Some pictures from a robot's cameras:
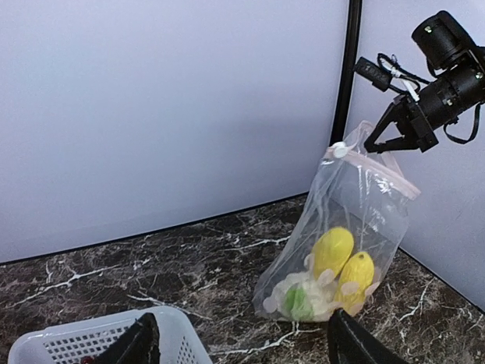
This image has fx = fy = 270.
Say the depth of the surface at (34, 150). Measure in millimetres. ~433 millimeters
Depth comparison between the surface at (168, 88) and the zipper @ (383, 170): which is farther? the surface at (168, 88)
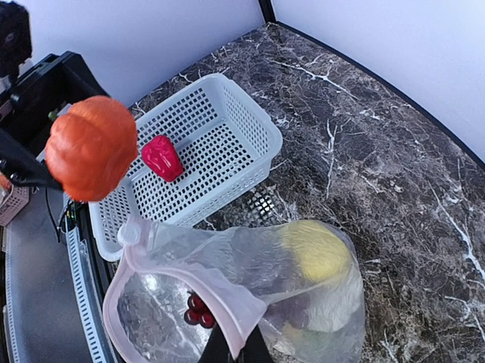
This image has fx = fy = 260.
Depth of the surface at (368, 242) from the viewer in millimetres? ~354 millimeters
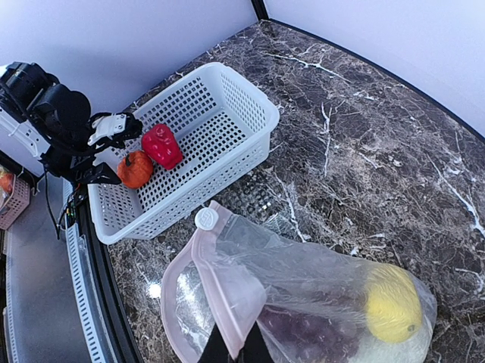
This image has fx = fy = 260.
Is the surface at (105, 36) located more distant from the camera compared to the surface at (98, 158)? yes
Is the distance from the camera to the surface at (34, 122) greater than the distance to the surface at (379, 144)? no
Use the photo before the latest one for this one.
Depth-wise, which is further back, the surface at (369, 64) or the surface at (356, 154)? the surface at (369, 64)
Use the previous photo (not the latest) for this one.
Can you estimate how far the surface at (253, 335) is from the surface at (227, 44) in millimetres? ~822 millimeters
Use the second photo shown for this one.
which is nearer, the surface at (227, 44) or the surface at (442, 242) the surface at (442, 242)
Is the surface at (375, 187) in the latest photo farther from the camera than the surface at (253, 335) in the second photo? yes
